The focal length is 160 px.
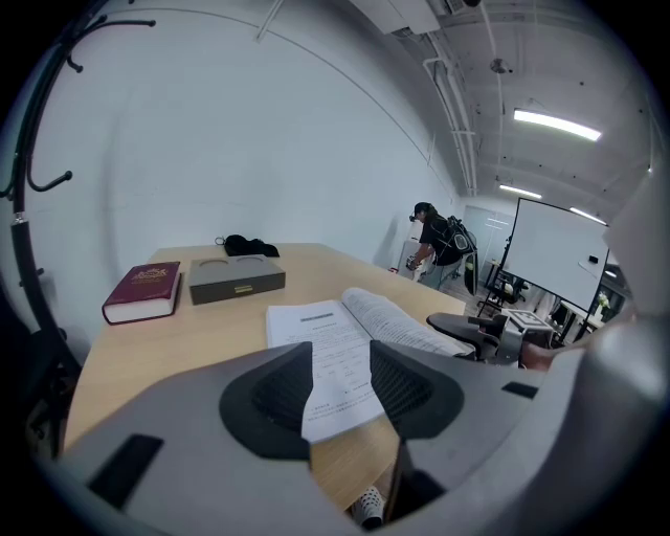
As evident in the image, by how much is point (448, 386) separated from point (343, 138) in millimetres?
1405

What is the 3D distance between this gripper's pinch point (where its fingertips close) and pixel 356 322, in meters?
0.22

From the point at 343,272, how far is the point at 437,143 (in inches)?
125.96

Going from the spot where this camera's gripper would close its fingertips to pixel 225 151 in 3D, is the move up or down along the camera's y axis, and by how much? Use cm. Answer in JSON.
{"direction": "up", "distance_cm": 63.9}

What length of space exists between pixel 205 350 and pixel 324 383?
0.19 m

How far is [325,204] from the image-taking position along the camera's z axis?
112.2 centimetres

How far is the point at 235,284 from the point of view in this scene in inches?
13.01

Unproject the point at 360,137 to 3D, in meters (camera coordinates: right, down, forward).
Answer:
(0.186, -1.093, 1.098)

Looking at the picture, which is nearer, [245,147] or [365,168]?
[245,147]

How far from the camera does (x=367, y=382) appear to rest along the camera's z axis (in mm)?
189

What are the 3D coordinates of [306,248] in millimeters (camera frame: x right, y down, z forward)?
(-196, -119, 952)

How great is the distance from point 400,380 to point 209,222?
961 mm

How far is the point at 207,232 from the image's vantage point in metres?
0.68

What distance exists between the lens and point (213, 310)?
0.917 ft

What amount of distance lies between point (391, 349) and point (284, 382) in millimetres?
59

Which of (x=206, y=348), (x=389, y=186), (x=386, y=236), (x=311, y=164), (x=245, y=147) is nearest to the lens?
(x=206, y=348)

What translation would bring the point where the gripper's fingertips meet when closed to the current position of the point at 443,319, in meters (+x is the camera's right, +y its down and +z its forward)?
(0.124, 0.012, 0.063)

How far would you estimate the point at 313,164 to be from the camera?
939 millimetres

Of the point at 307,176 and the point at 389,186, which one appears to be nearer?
the point at 307,176

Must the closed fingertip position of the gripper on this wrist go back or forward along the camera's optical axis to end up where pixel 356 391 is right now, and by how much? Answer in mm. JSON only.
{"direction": "forward", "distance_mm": 65}

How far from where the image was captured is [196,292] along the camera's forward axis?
0.887ft

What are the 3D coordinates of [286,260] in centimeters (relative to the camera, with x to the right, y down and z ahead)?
(-23.1, -3.5, 68.2)

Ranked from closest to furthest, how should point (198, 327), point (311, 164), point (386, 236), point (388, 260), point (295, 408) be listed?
1. point (295, 408)
2. point (198, 327)
3. point (311, 164)
4. point (386, 236)
5. point (388, 260)

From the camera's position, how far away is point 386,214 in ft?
5.62

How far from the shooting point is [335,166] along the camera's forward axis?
3.473ft

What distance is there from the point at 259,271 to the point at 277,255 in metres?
0.32

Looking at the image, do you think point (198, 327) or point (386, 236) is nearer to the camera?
point (198, 327)
